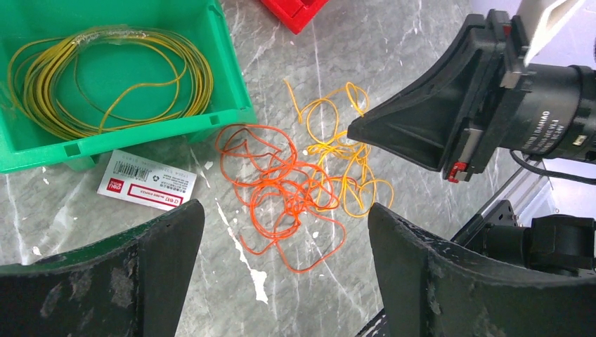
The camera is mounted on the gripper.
[request] Knock the neat yellow coil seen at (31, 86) into the white card seen at (141, 182): which way does the white card seen at (141, 182) go on camera, right or left?
[reply] right
[request] An instruction says 'move ___ from the neat yellow coil to reach the white card seen at (141, 182)' in the camera's view. Which word would make it wrong, right or left?
[reply] left
